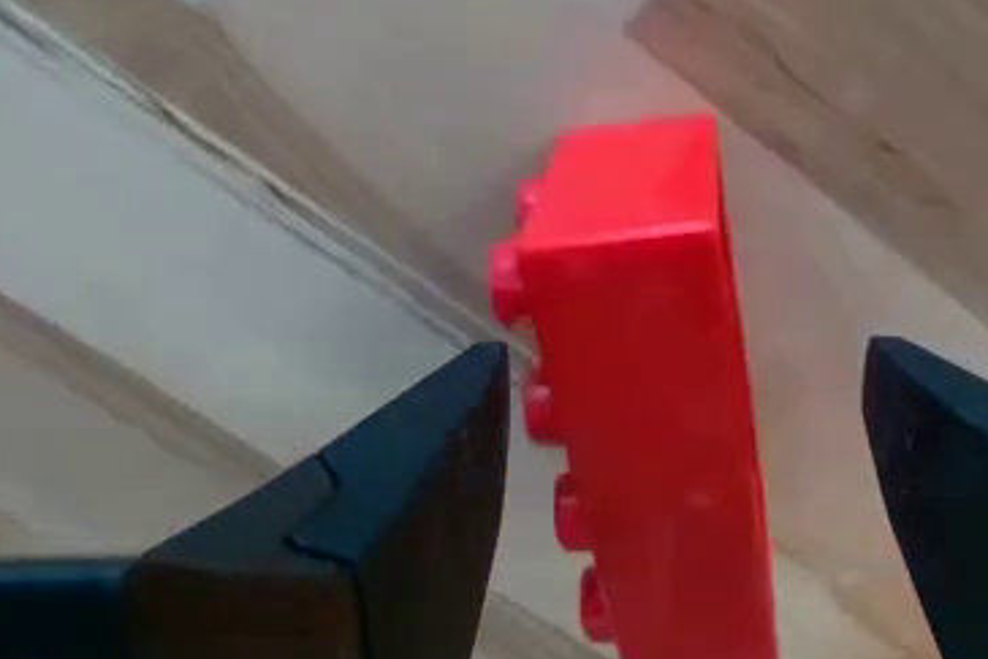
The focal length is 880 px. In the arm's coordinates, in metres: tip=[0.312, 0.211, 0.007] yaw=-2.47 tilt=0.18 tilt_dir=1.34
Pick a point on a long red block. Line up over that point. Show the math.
Long red block: pixel (647, 432)
Where the gripper would land: (696, 375)
Gap right in the image: about -0.004 m
Gap up in the image: about 0.005 m, ignoring height (the point only appears below the landing spot because of the viewpoint)
Image right, in the arm's axes = (cos(yaw), sin(yaw)) = (cos(-2.47), sin(-2.47)) = (-0.783, -0.622)
Image up, in the arm's axes = (-sin(yaw), cos(yaw)) = (0.622, -0.783)
Move = gap right * image right + gap up * image up = -0.004 * (-0.783, -0.622) + 0.005 * (0.622, -0.783) = (0.006, -0.001) m
New position = tip + move = (0.312, 0.211) + (0.006, -0.001) = (0.318, 0.210) m
Length of the move = sqrt(0.006^2 + (-0.001)^2) = 0.006 m
Lined up already (within 0.02 m)? 0.006 < 0.02, so yes
